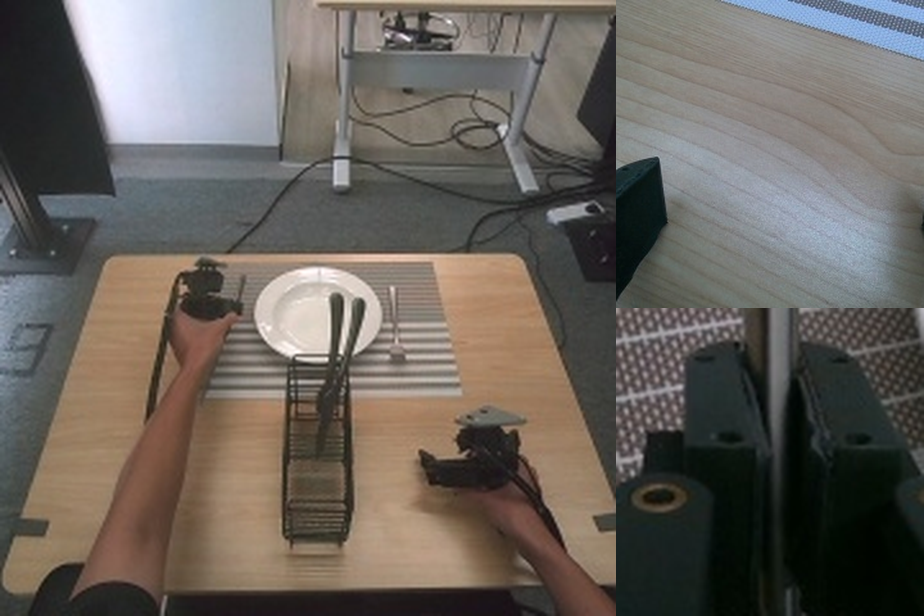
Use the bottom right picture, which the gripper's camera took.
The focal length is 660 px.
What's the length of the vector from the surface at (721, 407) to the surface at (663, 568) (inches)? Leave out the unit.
1.2
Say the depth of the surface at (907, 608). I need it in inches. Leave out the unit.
3.1
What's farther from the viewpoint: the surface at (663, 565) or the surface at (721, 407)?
surface at (721, 407)
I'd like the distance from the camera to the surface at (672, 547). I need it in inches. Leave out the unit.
2.6
